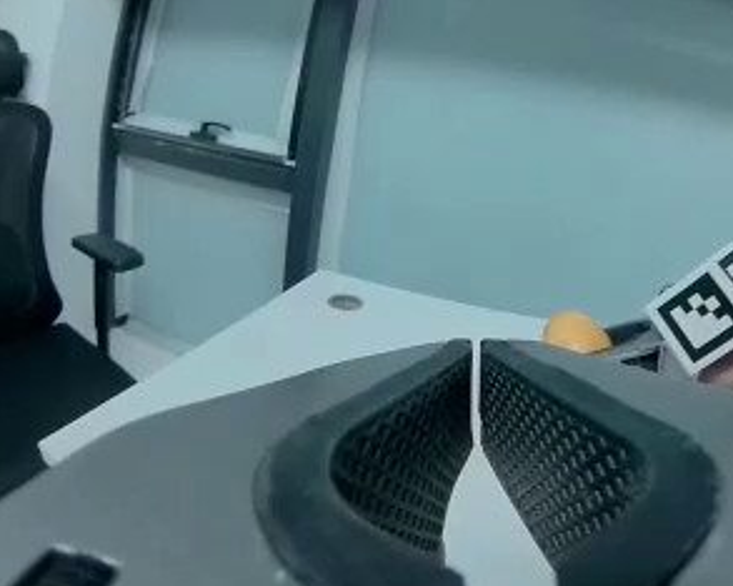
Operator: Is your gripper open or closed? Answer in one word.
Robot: Closed
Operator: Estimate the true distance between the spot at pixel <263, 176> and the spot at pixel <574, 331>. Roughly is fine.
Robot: ~109 cm
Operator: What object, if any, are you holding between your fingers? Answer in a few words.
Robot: Nothing
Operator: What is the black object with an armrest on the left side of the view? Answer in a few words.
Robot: An office chair
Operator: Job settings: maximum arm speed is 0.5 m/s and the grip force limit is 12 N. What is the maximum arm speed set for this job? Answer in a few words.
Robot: 0.5 m/s
